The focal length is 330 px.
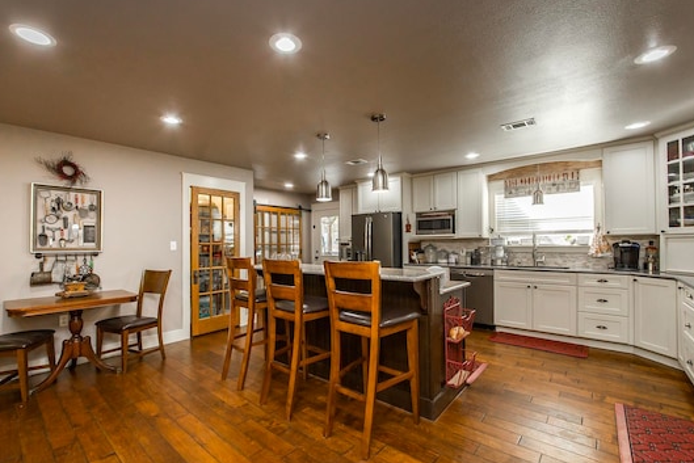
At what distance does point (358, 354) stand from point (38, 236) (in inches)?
131

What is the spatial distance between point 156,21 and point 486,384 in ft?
11.5

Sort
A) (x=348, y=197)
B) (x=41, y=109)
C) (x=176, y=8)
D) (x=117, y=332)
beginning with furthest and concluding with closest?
(x=348, y=197), (x=117, y=332), (x=41, y=109), (x=176, y=8)

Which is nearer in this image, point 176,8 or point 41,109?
point 176,8

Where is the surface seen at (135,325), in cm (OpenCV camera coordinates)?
(-213, 95, 328)

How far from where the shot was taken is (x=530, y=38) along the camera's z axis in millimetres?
1924

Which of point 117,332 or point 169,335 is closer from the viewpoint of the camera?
point 117,332

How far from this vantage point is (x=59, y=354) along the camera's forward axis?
130 inches

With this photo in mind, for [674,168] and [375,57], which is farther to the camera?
[674,168]

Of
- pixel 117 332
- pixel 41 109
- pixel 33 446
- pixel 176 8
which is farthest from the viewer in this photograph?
pixel 117 332

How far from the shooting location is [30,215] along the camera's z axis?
124 inches

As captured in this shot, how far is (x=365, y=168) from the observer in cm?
521

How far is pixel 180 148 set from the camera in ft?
13.1

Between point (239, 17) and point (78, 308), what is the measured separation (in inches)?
115

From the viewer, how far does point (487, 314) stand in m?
4.65

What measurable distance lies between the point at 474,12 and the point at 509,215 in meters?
3.92

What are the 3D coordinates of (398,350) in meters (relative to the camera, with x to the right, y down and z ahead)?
(0.38, 0.91, 2.54)

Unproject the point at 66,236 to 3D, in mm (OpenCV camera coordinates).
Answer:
(-2920, 55, 3368)

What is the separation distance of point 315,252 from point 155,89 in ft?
18.8

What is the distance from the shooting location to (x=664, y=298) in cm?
344

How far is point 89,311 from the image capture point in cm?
354

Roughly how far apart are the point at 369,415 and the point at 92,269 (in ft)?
10.9

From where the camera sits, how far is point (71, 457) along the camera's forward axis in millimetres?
1924
